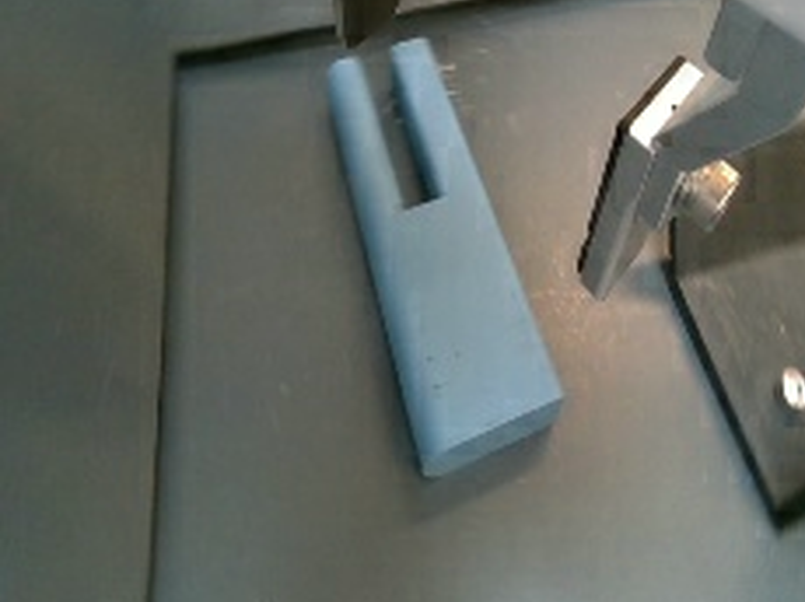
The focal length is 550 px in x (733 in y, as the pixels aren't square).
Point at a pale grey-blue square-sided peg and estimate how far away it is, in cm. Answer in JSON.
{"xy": [474, 369], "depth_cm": 19.2}
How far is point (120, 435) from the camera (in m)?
0.181
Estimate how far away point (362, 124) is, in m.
0.243
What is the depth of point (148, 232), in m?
0.222
